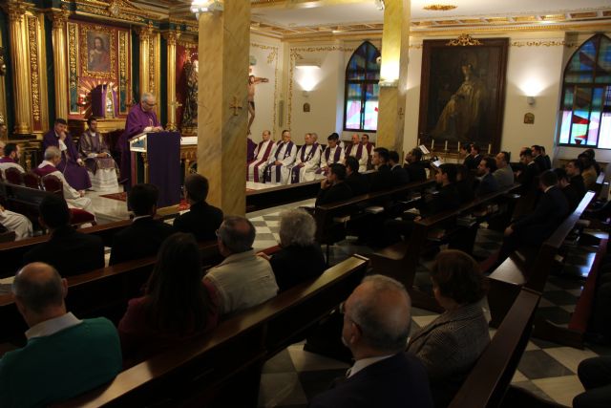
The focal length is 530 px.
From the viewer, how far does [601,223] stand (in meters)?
7.36

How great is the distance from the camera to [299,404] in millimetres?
3357

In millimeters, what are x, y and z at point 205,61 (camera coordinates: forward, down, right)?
(6262, -1693, -1187)

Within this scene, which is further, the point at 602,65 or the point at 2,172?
the point at 602,65

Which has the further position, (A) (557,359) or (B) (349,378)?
(A) (557,359)

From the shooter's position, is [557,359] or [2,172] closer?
[557,359]

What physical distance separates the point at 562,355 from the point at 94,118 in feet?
32.2

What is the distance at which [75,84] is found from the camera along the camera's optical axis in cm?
1114

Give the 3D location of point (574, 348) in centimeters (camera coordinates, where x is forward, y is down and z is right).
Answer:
(439, 120, 224)

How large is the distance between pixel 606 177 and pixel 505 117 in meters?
3.04

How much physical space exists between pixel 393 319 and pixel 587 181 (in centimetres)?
910

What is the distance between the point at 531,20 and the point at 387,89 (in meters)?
5.48

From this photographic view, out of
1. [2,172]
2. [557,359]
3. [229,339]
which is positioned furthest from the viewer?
[2,172]

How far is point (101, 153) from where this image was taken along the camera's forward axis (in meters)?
10.9

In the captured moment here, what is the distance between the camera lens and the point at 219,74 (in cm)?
618

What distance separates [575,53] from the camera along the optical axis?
13281mm

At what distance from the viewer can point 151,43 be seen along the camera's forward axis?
12.4 metres

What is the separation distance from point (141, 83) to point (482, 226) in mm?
8330

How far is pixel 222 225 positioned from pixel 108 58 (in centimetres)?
1027

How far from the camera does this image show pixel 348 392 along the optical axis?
1.68 m

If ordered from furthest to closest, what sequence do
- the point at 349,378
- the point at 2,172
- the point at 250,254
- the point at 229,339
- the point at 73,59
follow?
the point at 73,59 → the point at 2,172 → the point at 250,254 → the point at 229,339 → the point at 349,378

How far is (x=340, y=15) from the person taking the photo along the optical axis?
13391 mm

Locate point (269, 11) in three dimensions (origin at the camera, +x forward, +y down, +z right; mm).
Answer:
(12953, -4723, -881)
